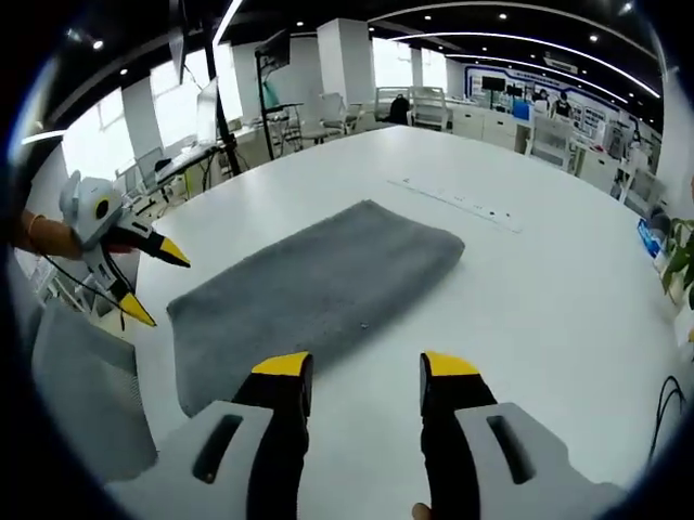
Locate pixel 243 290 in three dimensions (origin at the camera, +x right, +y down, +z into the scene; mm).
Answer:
(-133, 45, 239)

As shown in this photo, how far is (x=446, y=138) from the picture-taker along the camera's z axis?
31.69 inches

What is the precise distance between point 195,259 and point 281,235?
0.168 metres

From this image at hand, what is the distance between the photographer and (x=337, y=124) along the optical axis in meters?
2.918

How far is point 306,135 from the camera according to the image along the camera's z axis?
2.765m

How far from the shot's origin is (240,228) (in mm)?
388

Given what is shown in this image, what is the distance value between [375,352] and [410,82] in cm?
642.8

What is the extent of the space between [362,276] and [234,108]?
4843 millimetres

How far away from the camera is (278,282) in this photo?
247mm

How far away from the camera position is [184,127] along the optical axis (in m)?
2.883

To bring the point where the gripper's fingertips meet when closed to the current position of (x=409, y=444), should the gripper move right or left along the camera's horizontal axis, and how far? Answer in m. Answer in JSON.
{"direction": "right", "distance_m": 0.027}

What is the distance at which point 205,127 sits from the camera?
63.9 cm

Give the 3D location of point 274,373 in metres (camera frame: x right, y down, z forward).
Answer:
(-0.034, 0.049, 0.080)

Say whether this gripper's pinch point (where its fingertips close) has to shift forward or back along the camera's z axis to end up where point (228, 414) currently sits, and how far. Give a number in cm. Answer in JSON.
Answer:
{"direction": "back", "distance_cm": 7.9}

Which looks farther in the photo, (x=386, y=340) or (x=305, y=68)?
(x=305, y=68)

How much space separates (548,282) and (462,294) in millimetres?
137

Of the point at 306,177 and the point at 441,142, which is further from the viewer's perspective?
the point at 441,142

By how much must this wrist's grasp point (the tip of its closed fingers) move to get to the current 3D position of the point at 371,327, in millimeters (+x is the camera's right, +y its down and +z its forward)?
(1, 17, 83)

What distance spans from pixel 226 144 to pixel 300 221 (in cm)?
61.2

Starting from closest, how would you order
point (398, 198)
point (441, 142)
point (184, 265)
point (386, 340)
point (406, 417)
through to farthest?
point (406, 417) < point (386, 340) < point (184, 265) < point (398, 198) < point (441, 142)

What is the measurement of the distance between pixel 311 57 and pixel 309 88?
2.556 feet

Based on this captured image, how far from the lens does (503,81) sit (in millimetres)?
3311

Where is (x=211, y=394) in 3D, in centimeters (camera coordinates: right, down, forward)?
(-12.7, 12.4, 13.8)

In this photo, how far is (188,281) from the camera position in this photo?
0.942 ft

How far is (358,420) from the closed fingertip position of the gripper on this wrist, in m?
0.084

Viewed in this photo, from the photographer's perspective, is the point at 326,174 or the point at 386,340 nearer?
the point at 386,340

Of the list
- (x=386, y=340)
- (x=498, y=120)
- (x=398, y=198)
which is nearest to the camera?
(x=386, y=340)
